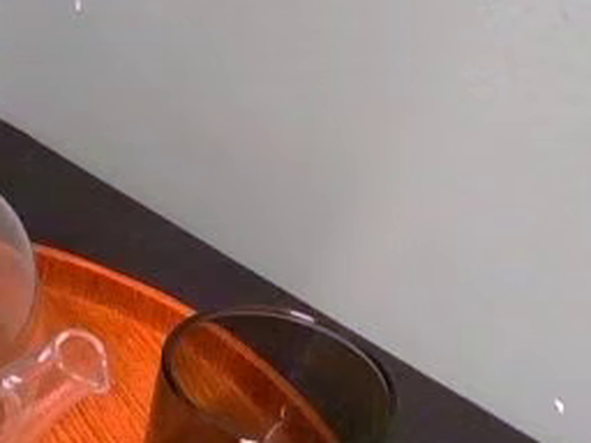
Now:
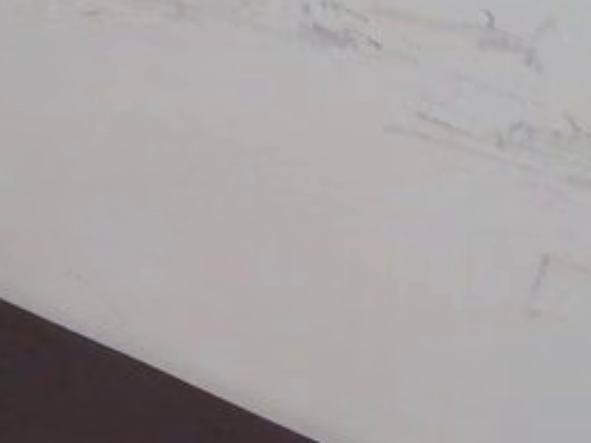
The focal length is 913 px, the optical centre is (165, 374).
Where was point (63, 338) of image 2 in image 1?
out of view
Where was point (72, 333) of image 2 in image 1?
out of view
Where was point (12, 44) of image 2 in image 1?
out of view
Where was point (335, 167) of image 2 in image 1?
out of view
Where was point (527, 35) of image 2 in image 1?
out of view
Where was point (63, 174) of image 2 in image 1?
out of view
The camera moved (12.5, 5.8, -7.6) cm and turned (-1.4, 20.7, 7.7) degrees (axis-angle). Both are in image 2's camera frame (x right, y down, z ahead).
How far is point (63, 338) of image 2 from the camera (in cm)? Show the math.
Match in image 1: out of view, so can't triangulate
Depth ≈ 43.5 cm
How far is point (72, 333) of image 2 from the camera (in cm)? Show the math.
Match in image 1: out of view, so can't triangulate
Depth ≈ 44.1 cm
